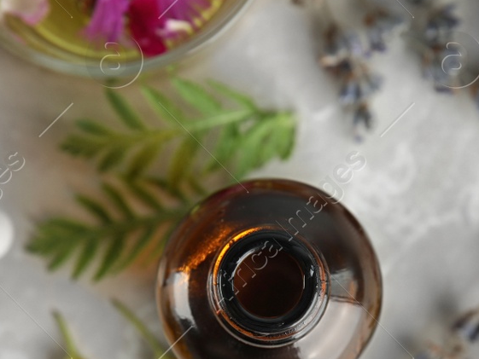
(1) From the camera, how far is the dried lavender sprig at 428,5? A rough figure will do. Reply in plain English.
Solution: The camera sees the dried lavender sprig at 428,5 at a depth of 22 cm.
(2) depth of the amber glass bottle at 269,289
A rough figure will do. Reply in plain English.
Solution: Looking through the camera, the amber glass bottle at 269,289 is about 17 cm away.
